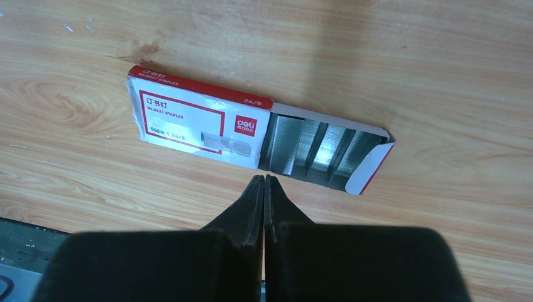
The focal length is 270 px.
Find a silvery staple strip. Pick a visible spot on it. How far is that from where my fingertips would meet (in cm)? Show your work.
Where the fingertips would meet: at (252, 182), depth ≈ 14.9 cm
Silvery staple strip: at (220, 143), depth ≈ 13.6 cm
Forward = object depth - fingertip depth = 13.6 - 14.9 = -1.3 cm
Right of the fingertips ≈ -1.6 cm
Down from the fingertips ≈ -2.1 cm
Distance = sqrt(forward^2 + right^2 + down^2) = sqrt((-1.3)^2 + (-1.6)^2 + (-2.1)^2) = 2.9 cm
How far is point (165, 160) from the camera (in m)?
0.171
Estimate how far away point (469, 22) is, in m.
0.094
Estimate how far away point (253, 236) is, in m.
0.070
